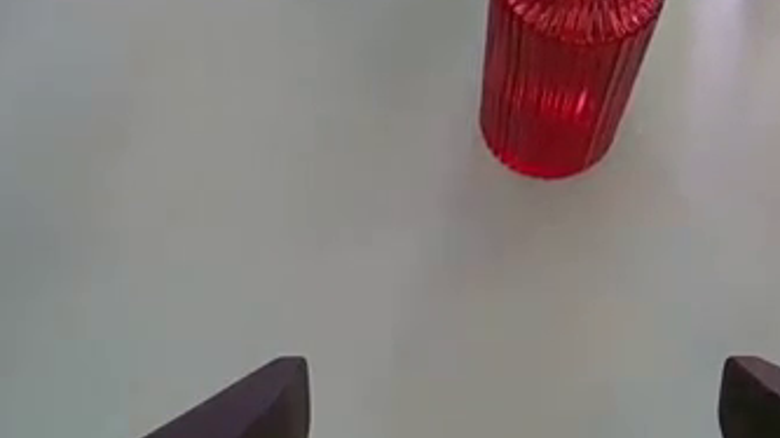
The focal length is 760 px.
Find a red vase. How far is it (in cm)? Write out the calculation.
Location: (572, 24)
Endpoints: (487, 6), (658, 22)
Size in the image = sqrt((658 - 487)**2 + (22 - 6)**2) = 172 px
Actual size ~ 5.7 cm
Depth = focal length * actual size / size in the image = 760 * 5.7 / 172 = 25.2 cm
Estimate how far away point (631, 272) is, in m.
0.307
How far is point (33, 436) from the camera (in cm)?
27.3
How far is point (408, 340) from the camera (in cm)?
29.3
